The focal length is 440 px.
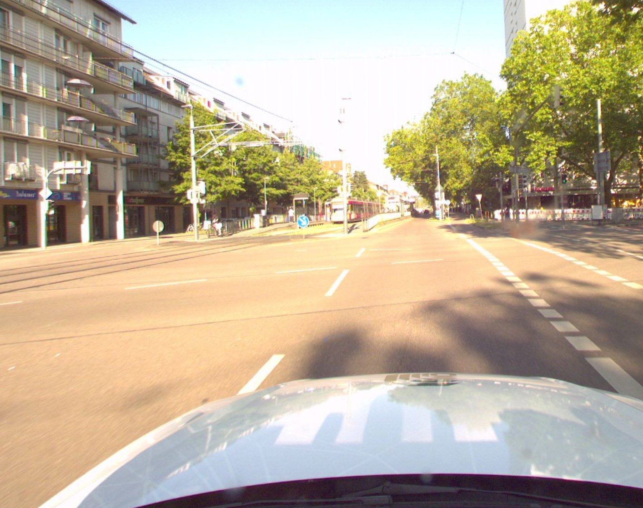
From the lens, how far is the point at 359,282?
8896 millimetres

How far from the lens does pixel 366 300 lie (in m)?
7.09

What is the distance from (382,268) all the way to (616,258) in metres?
5.96

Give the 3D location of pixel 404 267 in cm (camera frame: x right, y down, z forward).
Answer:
(202, 33, 1032)

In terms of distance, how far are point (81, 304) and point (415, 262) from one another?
678cm

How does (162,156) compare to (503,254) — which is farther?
(162,156)

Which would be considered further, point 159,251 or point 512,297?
point 159,251

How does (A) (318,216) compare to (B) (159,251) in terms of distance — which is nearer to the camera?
(B) (159,251)

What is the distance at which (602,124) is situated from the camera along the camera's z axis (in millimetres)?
29100

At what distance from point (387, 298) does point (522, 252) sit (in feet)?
22.8

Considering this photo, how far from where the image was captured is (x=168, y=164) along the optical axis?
54.9 meters

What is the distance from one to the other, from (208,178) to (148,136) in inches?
311

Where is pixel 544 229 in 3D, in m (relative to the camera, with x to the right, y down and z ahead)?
(12.79, -1.27, 23.21)

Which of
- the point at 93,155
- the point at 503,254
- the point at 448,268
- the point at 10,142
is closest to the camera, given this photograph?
the point at 448,268

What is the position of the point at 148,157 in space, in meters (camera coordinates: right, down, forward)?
(-16.94, -9.95, 49.14)

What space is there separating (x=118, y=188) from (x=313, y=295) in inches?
1485

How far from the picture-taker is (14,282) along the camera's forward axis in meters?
12.1

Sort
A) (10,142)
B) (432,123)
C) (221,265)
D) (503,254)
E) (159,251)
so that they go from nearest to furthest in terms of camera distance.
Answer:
1. (503,254)
2. (221,265)
3. (159,251)
4. (10,142)
5. (432,123)

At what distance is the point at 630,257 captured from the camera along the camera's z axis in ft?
33.1

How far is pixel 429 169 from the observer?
240 feet

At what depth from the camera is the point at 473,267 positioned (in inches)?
388

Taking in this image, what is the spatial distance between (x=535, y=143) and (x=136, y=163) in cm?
3871

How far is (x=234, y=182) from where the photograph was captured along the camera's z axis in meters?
50.4
